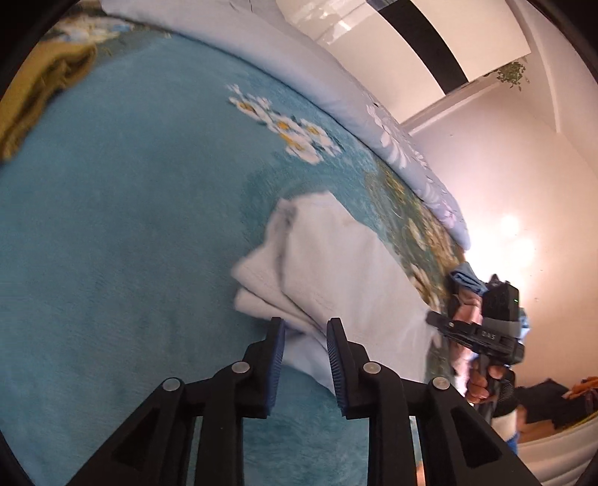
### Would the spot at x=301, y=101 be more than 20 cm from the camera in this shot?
Yes.

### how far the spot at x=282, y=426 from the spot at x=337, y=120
It's about 56.9 cm.

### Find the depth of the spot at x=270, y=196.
Around 23.1 cm.

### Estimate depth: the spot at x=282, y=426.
I'd say 12.6 cm.

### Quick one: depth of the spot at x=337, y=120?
48.9 cm.

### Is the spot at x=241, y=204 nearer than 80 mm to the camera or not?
No.

